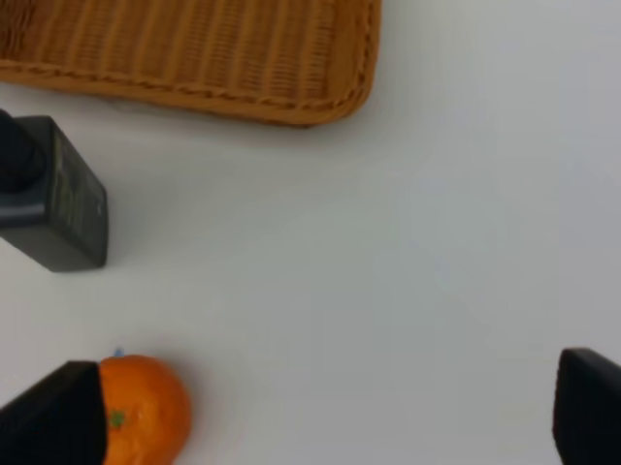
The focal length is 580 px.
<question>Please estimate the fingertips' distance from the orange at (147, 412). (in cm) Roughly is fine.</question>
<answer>The gap from the gripper tips to the orange at (147, 412) is around 23 cm.</answer>
